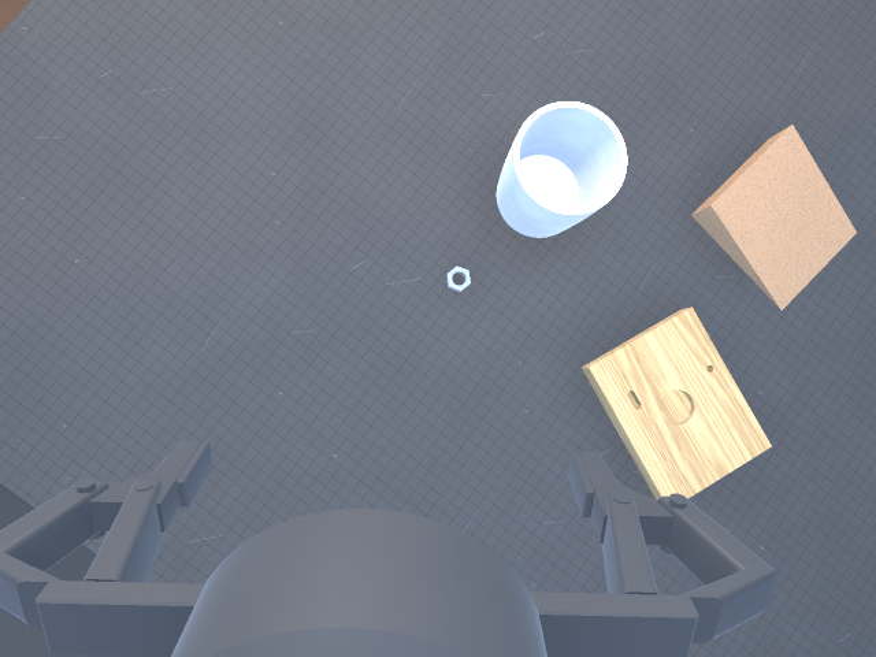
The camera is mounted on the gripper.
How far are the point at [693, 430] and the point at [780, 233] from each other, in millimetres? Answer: 165 mm.
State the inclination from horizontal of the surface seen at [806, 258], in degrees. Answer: 16°.
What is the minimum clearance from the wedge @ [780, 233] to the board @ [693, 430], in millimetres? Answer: 58 mm.
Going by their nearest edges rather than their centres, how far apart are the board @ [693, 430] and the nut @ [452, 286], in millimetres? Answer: 103 mm.
